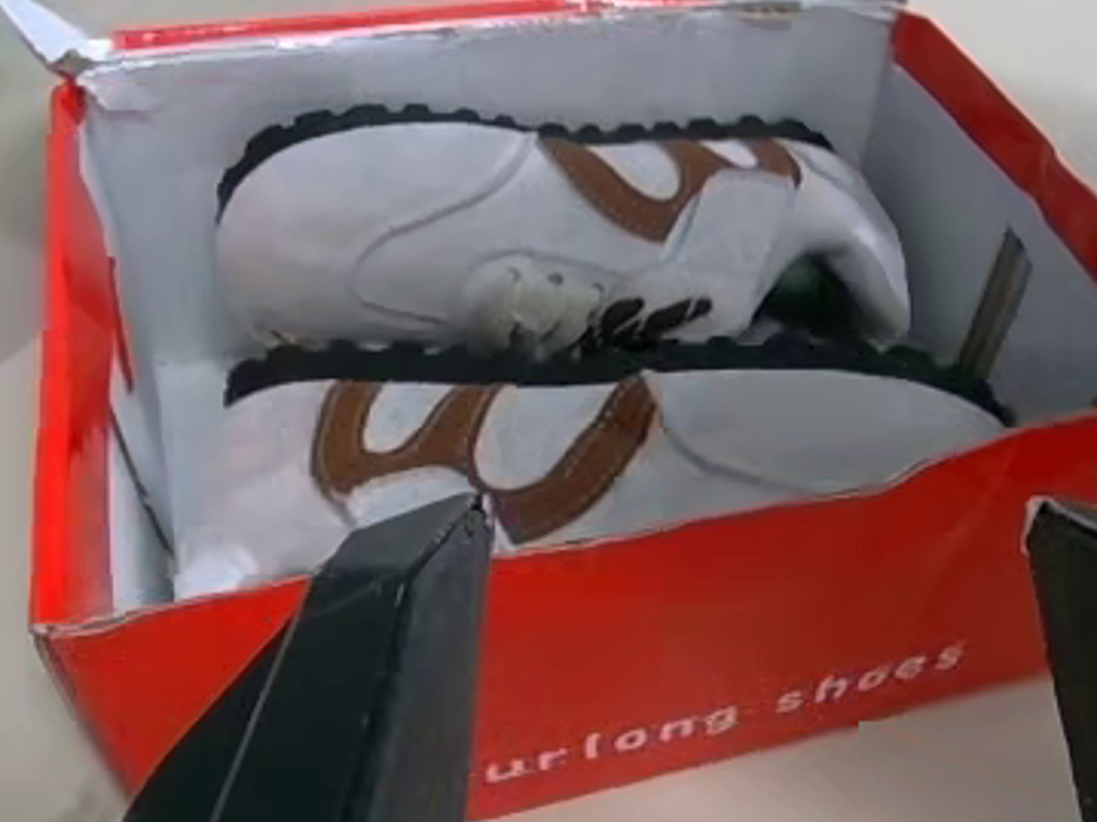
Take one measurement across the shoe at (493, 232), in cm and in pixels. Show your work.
Actual size ≈ 15.2 cm
Edges: (221, 223), (899, 247)
Size in the image = √((899 - 221)² + (247 - 223)²) = 678 px
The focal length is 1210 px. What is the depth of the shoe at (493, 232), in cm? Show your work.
Distance from the camera = focal length · actual size / size in the image = 1210 · 15.2 / 678 = 27.1 cm
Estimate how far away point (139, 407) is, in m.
0.250
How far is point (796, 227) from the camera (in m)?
0.277
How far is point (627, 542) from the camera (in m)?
0.170
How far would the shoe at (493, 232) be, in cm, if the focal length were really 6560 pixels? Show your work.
Distance from the camera = focal length · actual size / size in the image = 6560 · 15.2 / 678 = 147.1 cm
